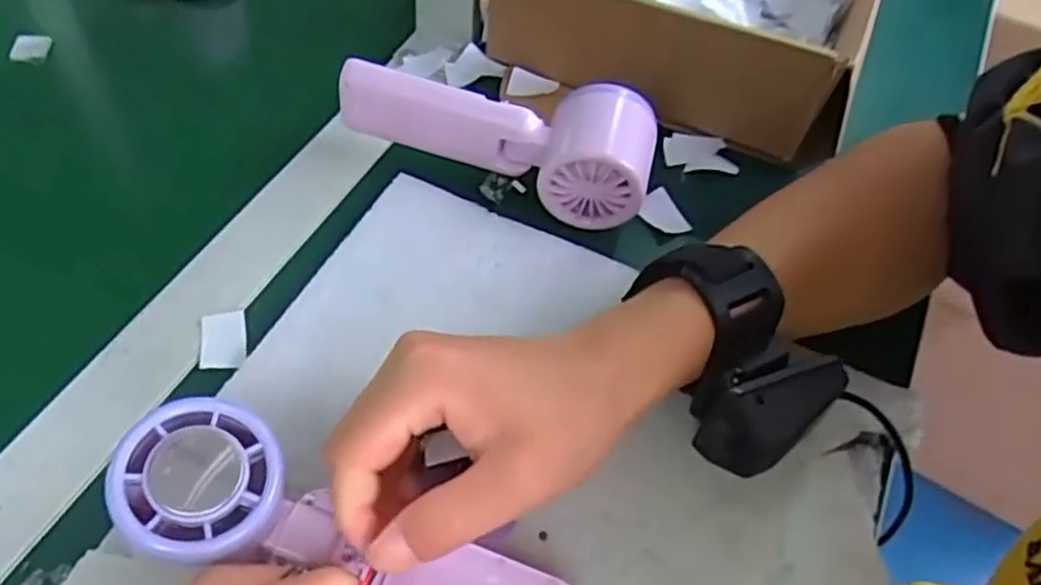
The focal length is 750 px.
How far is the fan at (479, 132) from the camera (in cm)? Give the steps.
Opposite edges: (339, 115), (657, 147)
True size: about 17.0 cm
Size in the image = sqrt((657 - 339)^2 + (147 - 115)^2) = 320 px
Distance from the camera = focal length * true size / size in the image = 750 * 17.0 / 320 = 39.8 cm
